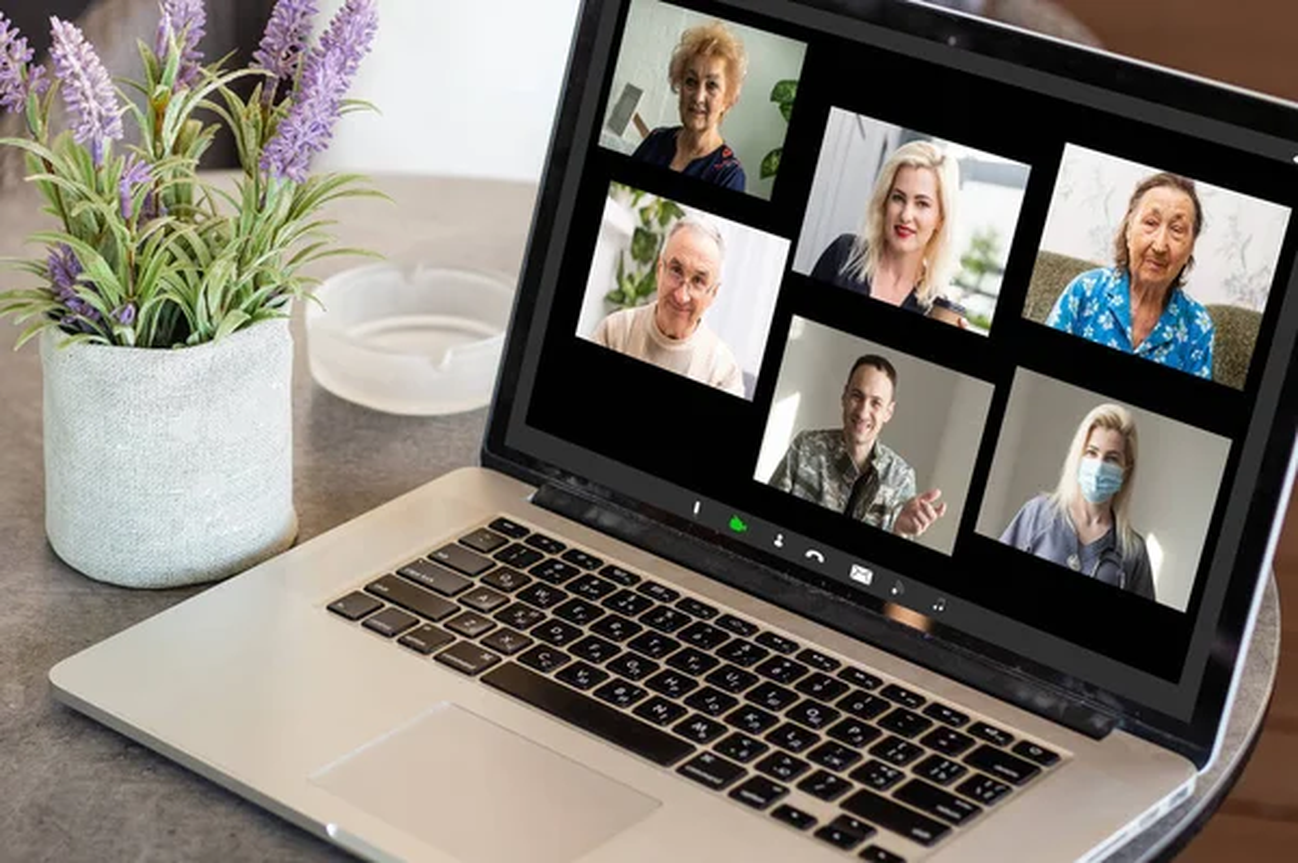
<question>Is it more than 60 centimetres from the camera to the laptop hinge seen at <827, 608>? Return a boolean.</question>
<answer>true</answer>
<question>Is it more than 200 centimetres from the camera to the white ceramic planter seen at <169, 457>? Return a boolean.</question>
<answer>false</answer>
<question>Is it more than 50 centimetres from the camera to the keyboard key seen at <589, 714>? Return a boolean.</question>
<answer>true</answer>
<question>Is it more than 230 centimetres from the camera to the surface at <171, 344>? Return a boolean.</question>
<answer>false</answer>
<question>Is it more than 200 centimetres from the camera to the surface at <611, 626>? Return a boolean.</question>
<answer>false</answer>
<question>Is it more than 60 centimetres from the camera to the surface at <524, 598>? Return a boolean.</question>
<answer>true</answer>
